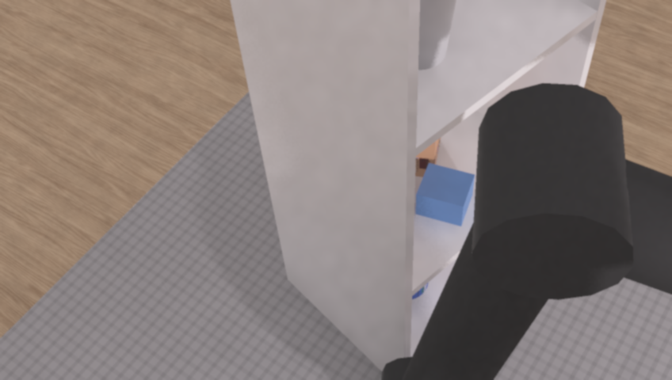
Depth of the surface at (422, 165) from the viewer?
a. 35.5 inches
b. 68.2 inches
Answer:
a
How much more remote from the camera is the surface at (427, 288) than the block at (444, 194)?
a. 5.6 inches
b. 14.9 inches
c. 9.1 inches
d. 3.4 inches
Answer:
c
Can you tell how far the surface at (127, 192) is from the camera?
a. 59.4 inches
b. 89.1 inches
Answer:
b
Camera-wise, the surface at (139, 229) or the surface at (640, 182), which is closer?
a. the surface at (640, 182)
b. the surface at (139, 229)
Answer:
a
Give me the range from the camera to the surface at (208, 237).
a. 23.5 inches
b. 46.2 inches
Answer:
b
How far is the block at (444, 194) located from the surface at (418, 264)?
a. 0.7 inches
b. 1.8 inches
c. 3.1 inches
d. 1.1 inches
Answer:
c
